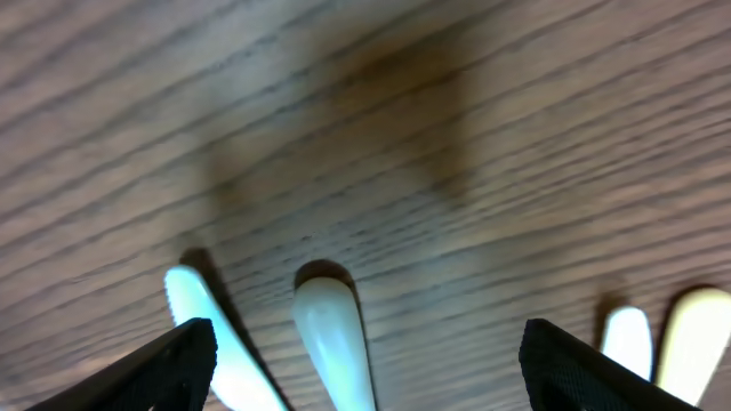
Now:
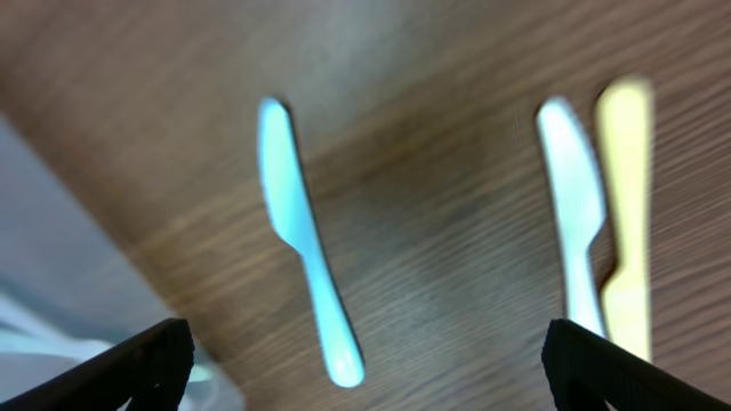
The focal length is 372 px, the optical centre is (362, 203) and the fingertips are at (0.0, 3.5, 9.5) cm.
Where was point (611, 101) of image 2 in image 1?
[692, 307]
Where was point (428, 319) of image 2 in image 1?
out of view
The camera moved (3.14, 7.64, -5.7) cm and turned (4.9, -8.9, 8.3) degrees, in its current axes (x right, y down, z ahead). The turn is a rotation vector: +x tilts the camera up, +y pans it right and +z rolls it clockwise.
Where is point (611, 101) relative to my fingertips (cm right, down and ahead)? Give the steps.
Match in image 1: (692, 307)
Lens distortion: small
Corrected for the turn = (692, 307) rotated by (-4.9, 8.9, -8.3) degrees = (842, 300)
Parallax in x = 842 - 611 = 231 px
Pixels from centre = 842 - 362 = 480 px
Depth = (focal length · move right - pixels from centre · move ahead) / parallax = (372 · 3.14 - 480 · (-5.7)) / 231 = (1168.08 - (-2736)) / 231 = 3904.08 / 231 = 16.9 cm
Right of the camera ≈ 11.5 cm
Down from the camera ≈ -4.7 cm
From the fingertips = (right, down, depth) - fingertips = (11.5, -4.7, 16.9) - (0.0, 3.5, 9.5) = (11.5, -8.2, 7.4) cm
Would the fingertips close on that exact spot? no
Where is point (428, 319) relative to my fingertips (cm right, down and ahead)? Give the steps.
Match in image 1: out of view, so can't triangulate
Depth by eye ≈ 21.7 cm
Right of the camera = (x - centre x) · depth / focal length = (428 - 362) · 21.7 / 372 = 3.9 cm
Down from the camera = (y - centre y) · depth / focal length = (319 - 203) · 21.7 / 372 = 6.8 cm
From the fingertips = (right, down, depth) - fingertips = (3.9, 6.8, 21.7) - (0.0, 3.5, 9.5) = (3.9, 3.3, 12.2) cm
Would the fingertips close on that exact spot? no
